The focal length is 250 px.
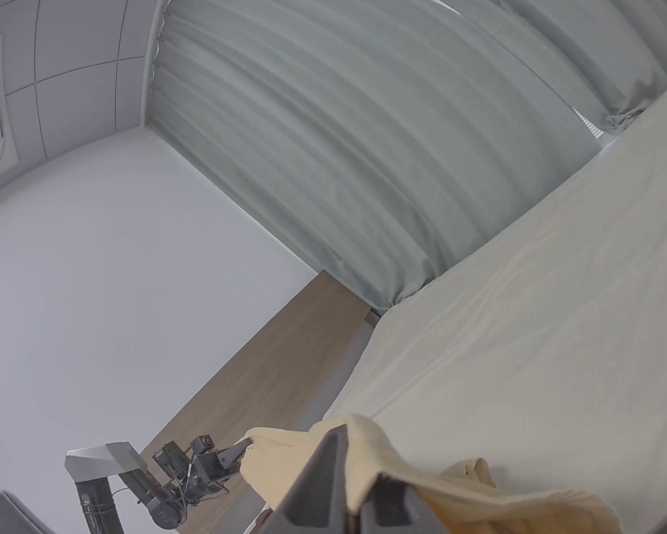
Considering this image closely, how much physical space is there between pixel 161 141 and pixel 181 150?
0.312 meters

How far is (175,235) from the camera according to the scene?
1382mm

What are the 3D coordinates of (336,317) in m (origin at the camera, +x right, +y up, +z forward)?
(0.015, -0.285, 1.422)

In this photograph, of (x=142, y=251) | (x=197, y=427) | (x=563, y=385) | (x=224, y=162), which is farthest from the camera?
(x=224, y=162)

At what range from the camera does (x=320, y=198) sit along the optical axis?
1.381m

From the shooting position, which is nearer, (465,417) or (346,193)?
(465,417)

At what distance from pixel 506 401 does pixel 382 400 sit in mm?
446

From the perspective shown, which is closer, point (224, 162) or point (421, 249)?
point (421, 249)

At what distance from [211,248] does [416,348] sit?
1.251 metres

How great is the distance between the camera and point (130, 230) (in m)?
1.271

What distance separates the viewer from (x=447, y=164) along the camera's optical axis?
37.83 inches

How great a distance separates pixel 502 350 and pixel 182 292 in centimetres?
137.3

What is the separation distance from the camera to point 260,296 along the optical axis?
138.3 centimetres

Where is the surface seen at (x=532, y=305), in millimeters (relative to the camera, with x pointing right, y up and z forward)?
(443, -75, 457)

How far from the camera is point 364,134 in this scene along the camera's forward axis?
1068mm

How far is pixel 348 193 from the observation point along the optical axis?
4.206 ft

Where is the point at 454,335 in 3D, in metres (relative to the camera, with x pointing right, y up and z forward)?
(0.351, -0.192, 0.662)

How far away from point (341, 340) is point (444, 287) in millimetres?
628

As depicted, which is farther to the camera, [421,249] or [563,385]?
[421,249]

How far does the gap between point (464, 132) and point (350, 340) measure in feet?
3.771

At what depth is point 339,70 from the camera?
3.159ft

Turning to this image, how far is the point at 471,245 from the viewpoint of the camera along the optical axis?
3.534 feet

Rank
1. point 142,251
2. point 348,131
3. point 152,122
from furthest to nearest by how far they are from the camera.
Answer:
1. point 152,122
2. point 142,251
3. point 348,131
